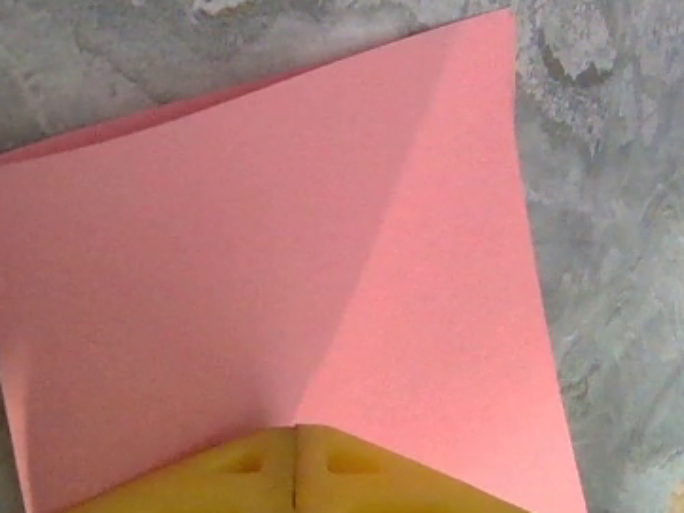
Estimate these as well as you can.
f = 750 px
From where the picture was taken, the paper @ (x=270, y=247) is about 3 inches away.
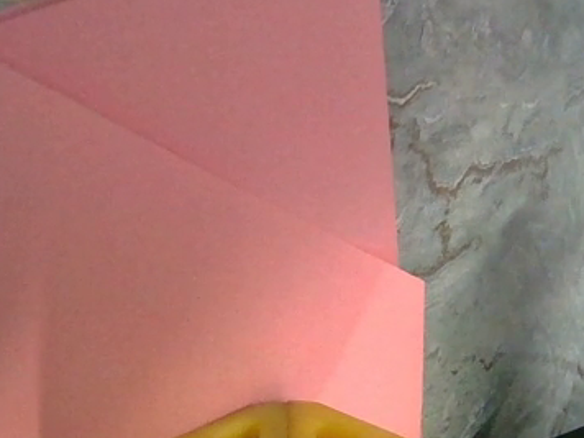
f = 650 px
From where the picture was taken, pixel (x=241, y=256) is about 3 inches away.
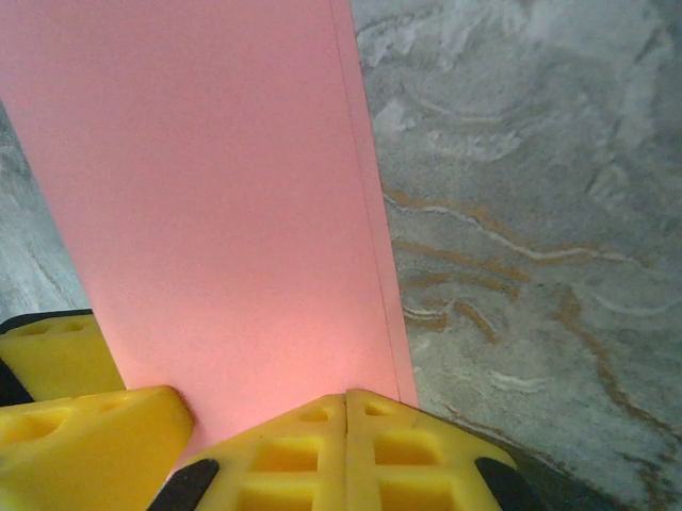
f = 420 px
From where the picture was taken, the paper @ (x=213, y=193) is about 3 inches away.
